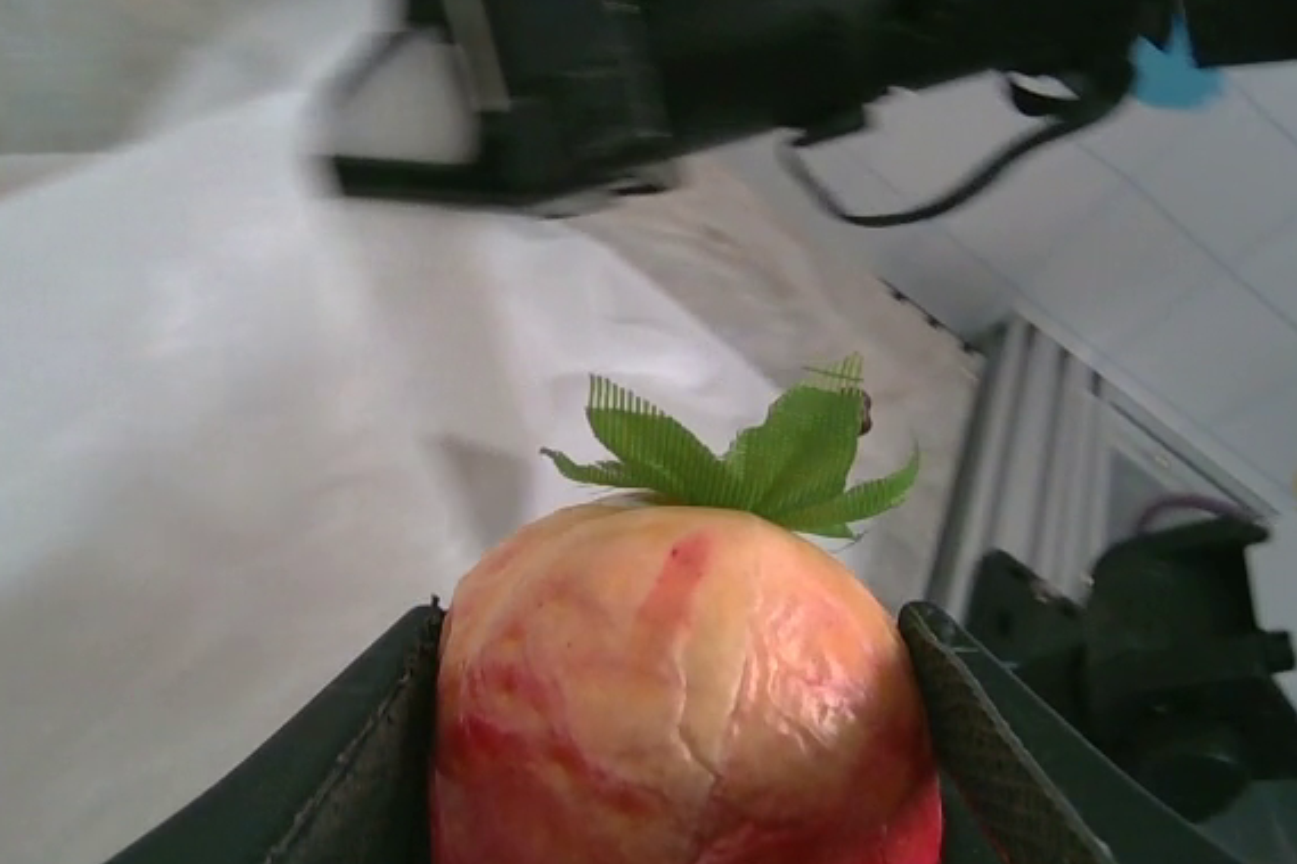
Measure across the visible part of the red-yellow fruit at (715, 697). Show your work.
Physical size ≈ 4.3 cm
Edge pixels: (438, 697), (919, 697)
Size in the image = 919 - 438 = 481 px
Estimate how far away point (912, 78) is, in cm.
18.6
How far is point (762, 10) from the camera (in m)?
0.169
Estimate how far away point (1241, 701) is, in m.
0.284
